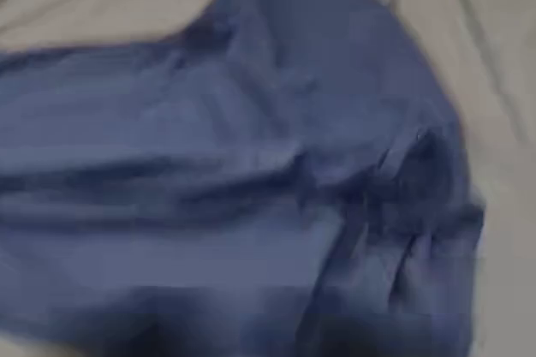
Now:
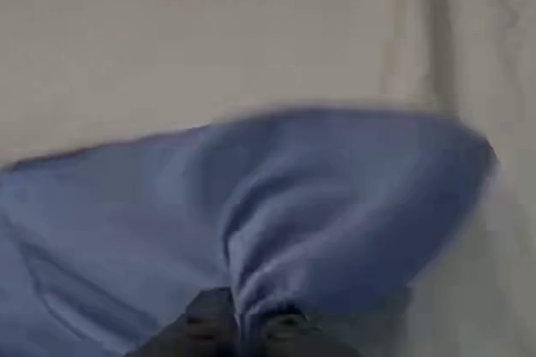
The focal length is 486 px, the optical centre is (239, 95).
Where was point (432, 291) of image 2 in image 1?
[476, 248]
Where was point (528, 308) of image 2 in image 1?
out of view
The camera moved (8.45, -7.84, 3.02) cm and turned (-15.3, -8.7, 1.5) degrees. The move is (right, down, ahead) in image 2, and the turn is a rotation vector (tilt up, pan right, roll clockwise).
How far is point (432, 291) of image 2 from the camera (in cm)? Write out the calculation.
In image 1: (476, 248)
Lens distortion: too large to triangulate
Depth by eye ≈ 21.7 cm
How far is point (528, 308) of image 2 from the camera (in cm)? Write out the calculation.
In image 1: out of view, so can't triangulate
Depth by eye ≈ 19.8 cm
